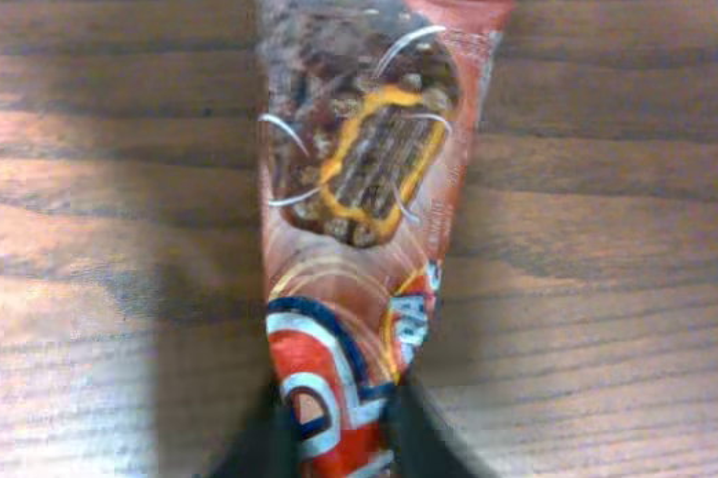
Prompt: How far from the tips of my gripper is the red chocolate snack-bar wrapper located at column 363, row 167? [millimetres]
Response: Roughly 50 mm.

